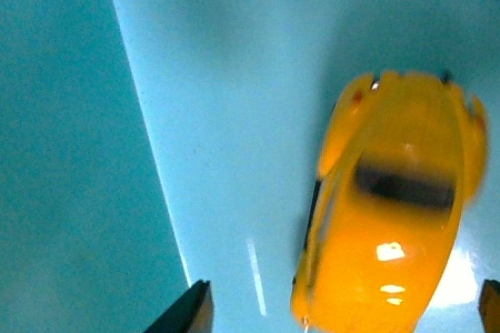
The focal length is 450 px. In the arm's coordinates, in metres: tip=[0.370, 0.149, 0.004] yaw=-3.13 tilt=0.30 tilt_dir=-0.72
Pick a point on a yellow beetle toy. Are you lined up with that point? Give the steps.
Yellow beetle toy: at (390, 209)
Going straight down, the gripper lands at: (345, 254)
Gap right in the image ≈ 0.010 m
Gap up in the image ≈ 0.013 m
Image right, in the arm's axes = (cos(yaw), sin(yaw)) = (cos(-3.13), sin(-3.13)) = (-1.000, -0.012)
Image up, in the arm's axes = (-sin(yaw), cos(yaw)) = (0.012, -1.000)
Move = gap right × image right + gap up × image up = 0.010 × (-1.000, -0.012) + 0.013 × (0.012, -1.000) = (-0.010, -0.013) m
New position = tip + move = (0.370, 0.149) + (-0.010, -0.013) = (0.360, 0.136) m
Length of the move = √((-0.010)² + (-0.013)²) = 0.016 m
Lined up (within 0.02 m)? 0.016 < 0.02, so yes
